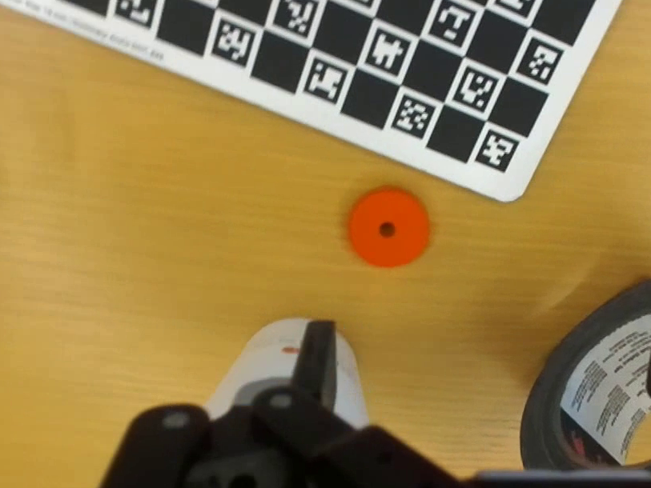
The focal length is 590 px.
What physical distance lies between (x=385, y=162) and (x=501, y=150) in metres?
0.05

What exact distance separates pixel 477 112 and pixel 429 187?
0.04 meters

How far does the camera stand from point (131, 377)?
309mm

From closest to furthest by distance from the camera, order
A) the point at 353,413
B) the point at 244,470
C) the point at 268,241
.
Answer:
the point at 244,470, the point at 353,413, the point at 268,241

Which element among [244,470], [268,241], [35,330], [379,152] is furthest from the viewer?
[35,330]

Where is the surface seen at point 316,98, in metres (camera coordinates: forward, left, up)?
(0.253, 0.003, 0.062)

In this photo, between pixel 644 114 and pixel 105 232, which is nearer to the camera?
pixel 644 114

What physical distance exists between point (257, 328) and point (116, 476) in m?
0.20

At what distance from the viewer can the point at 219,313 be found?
0.29m

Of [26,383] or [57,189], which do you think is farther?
[26,383]

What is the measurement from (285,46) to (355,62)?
0.03 meters

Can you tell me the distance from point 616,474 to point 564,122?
7.62 inches

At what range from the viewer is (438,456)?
0.31 meters

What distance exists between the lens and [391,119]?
253mm

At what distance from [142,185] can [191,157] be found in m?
0.03

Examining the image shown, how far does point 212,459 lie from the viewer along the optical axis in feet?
0.36

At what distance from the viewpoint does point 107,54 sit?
261mm

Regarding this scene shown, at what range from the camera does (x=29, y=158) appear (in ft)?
0.91

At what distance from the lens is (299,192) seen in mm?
273

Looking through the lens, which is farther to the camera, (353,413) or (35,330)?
(35,330)

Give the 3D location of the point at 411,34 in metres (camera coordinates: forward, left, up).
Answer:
(0.240, -0.035, 0.085)

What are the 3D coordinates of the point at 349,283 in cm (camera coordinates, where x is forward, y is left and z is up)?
(28.4, -1.2, -1.9)

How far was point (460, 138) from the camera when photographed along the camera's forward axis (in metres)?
0.25
